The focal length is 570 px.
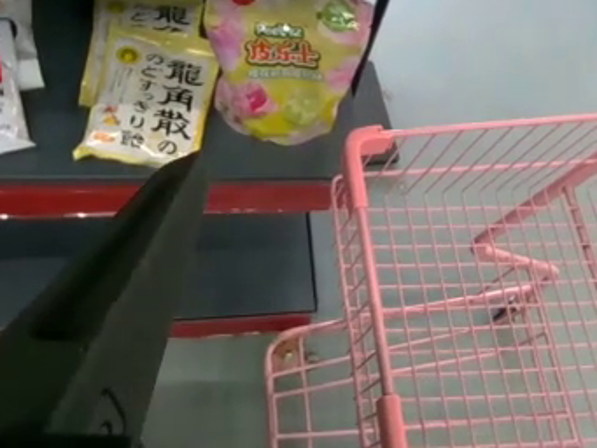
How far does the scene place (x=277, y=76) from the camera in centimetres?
64.3

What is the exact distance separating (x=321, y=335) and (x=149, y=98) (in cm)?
55.2

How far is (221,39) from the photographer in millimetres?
621

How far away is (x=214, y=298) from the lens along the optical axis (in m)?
1.027

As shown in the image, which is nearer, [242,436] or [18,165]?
[18,165]

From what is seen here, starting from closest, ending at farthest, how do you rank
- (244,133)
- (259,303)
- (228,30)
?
(228,30) → (244,133) → (259,303)

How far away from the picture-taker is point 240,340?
3.577 feet

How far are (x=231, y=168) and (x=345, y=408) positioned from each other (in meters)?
0.550

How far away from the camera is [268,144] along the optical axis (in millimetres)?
720

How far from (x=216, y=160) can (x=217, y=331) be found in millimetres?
445

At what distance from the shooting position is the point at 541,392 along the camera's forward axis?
1.067 metres

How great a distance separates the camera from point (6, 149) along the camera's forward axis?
65.7 cm

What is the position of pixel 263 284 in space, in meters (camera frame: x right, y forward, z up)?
(-0.057, 1.045, -0.107)

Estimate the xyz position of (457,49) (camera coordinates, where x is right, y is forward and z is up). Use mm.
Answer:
(442, 1536, 481)

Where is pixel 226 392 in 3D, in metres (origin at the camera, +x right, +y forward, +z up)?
(-0.120, 1.061, -0.297)

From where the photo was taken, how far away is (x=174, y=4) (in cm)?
76.6

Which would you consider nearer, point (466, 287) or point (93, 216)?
point (93, 216)

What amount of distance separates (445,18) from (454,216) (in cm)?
64.9

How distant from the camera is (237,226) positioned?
1075 mm

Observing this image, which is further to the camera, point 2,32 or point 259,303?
point 259,303

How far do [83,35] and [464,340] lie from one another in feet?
2.784

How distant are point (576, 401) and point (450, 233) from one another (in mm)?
421

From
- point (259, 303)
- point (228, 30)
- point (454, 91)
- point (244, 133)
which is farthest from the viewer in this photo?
point (454, 91)
